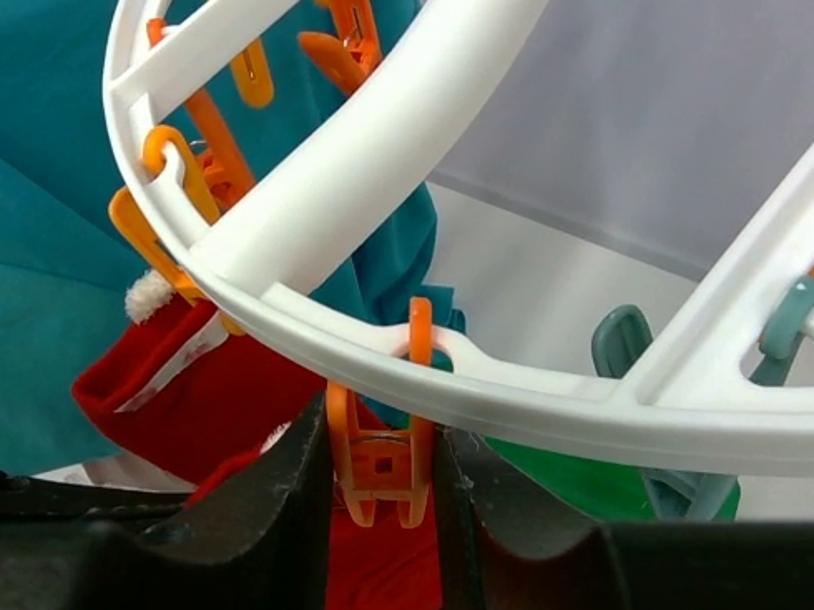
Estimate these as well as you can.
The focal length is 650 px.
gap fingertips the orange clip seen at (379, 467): 0.02 metres
